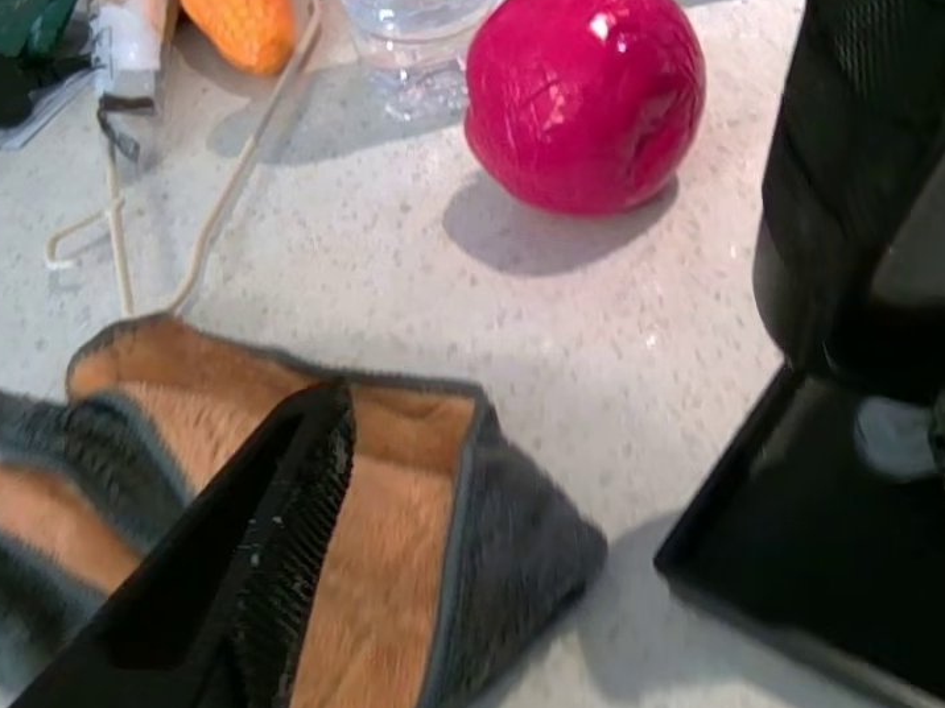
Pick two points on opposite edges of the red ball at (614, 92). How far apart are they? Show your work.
Physical span ≈ 7.7 cm
Opposite edges: (466, 92), (705, 92)
Apparent span = 705 - 466 = 239 px
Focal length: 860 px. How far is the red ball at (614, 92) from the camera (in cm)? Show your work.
Depth = focal length × physical span / apparent span = 860 × 7.7 / 239 = 27.7 cm
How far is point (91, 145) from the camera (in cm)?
37.4
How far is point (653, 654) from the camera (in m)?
0.22
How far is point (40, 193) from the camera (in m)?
0.36
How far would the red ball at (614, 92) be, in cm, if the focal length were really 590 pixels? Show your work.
Depth = focal length × physical span / apparent span = 590 × 7.7 / 239 = 19.0 cm
